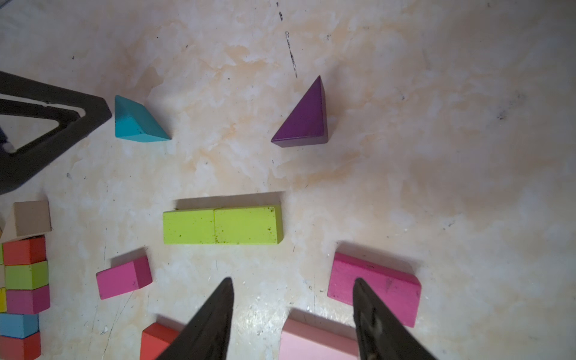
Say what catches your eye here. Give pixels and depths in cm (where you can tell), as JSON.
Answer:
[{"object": "magenta brick", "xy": [374, 287]}, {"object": "pink brick", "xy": [314, 342], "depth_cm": 15.6}, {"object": "purple wedge", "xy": [305, 119], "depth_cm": 14.8}]

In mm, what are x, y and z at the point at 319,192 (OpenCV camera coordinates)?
(25, 12, 172)

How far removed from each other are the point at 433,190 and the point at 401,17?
0.421 ft

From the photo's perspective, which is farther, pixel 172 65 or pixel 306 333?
pixel 172 65

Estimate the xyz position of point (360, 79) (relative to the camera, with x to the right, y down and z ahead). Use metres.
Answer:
(0.058, -0.075, 0.166)

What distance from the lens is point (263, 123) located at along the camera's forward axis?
0.19 meters

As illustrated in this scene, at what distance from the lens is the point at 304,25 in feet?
0.59

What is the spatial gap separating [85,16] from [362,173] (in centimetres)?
39.8

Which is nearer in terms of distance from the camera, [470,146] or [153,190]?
[470,146]

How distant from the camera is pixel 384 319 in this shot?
0.07m

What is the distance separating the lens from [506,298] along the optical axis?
13.6 cm

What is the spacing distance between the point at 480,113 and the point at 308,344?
20.4cm

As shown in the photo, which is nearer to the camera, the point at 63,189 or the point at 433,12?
the point at 433,12

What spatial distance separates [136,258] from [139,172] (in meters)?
0.09

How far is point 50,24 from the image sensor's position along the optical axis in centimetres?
28.7

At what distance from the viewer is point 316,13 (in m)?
0.18

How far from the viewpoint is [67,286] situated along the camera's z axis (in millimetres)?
261

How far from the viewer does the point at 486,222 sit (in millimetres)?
140
